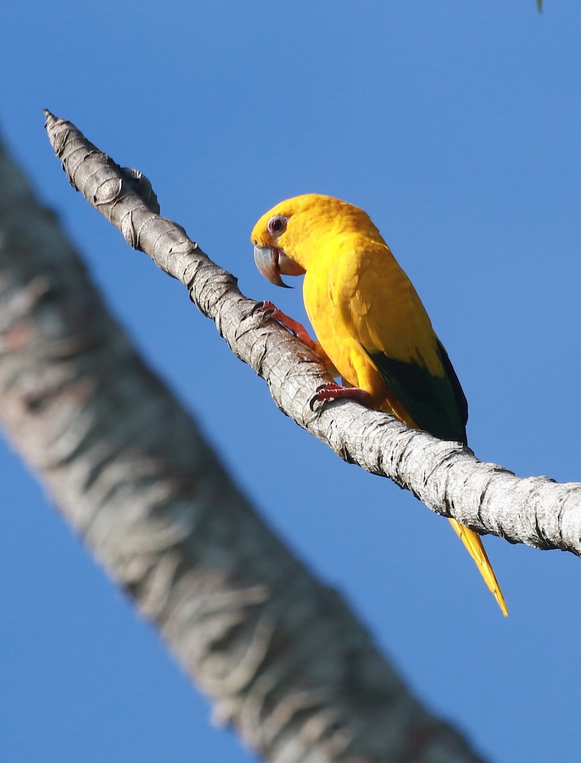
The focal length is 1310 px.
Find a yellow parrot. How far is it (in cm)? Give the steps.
Position in the image: (366, 322)
Endpoints: (287, 199), (507, 611)
Span in the image = sqrt((507 - 287)^2 + (611 - 199)^2) = 467 px
Real span: about 33.0 cm
Depth = focal length * real span / span in the image = 1310 * 33.0 / 467 = 92.6 cm
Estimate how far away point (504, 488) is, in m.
0.65
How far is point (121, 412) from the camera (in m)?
0.45
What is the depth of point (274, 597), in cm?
44.6
